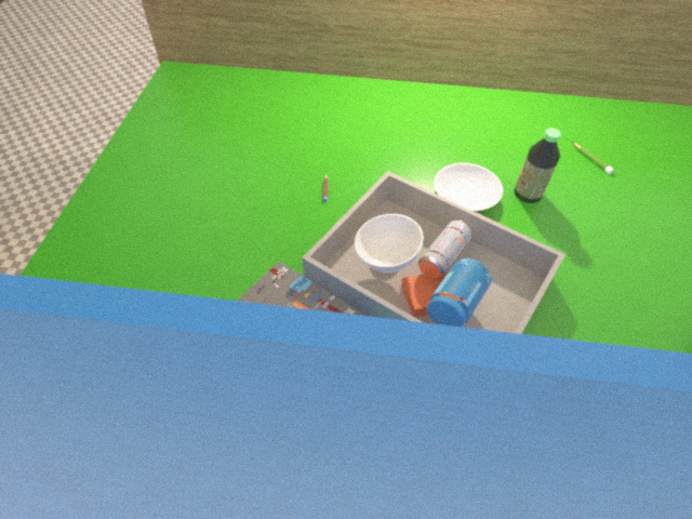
Prompt: State how much farther from the camera the bowl located at (468, 186) is than the jar located at (460, 293).
Response: 32.0 centimetres

Prompt: How far from the bottle located at (539, 168) is the surface at (0, 382)?
Response: 101.1 centimetres

Prompt: How far off is the bottle located at (539, 168) from whoever took this picture?
Response: 106.4 centimetres

Prompt: Which lies at the greater depth: the surface at (408, 204) or the surface at (573, 118)?
Response: the surface at (573, 118)

Prompt: Is the surface at (196, 170) set back farther from the camera than the surface at (333, 248)?
Response: yep

Prompt: Camera distance of the surface at (397, 311)?
Response: 86.4 centimetres

Prompt: In this picture, how far from the camera is the surface at (0, 382)?
Response: 32.8 centimetres

Prompt: Is the surface at (458, 256) less than 50 centimetres out from the lens?
Response: nope

